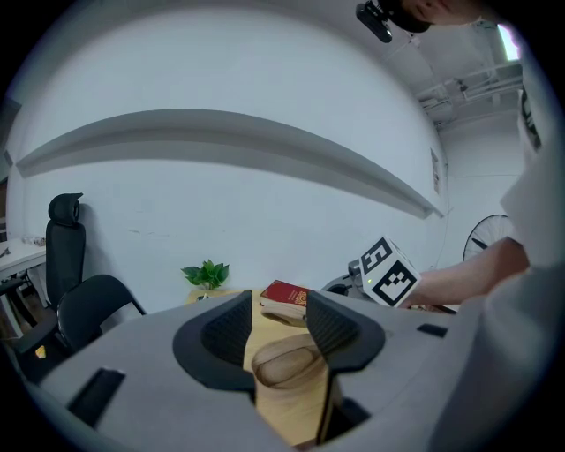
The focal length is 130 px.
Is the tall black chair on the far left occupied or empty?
Empty
How far does the camera sit from point 368,139?
24.2 inches
i need the depth for point 267,139
23.2 inches
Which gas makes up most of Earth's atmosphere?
Nitrogen
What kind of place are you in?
An indoor room with white walls
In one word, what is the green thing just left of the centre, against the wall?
Plant
